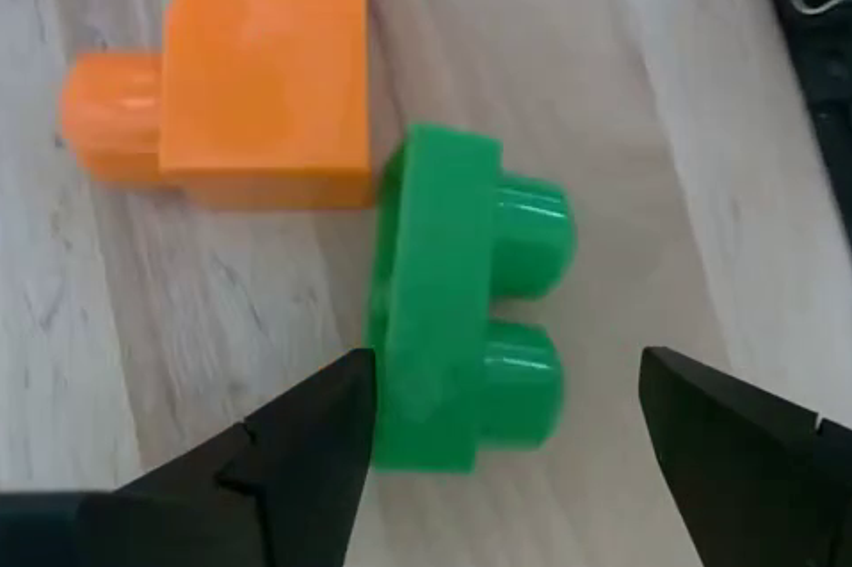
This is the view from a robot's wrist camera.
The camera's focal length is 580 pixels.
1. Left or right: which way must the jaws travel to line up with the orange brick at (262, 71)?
Going by the photo, left.
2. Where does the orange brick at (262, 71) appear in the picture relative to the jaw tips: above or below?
In the picture, the orange brick at (262, 71) is above the jaw tips.
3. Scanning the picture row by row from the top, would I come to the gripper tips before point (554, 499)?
Yes.
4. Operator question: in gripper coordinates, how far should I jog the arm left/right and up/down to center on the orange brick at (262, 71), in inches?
You'd move 1.8 in left and 2.1 in up.
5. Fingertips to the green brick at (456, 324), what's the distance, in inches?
That's about 0.5 in.
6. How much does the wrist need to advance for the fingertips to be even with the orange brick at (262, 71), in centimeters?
Approximately 1.5 cm.
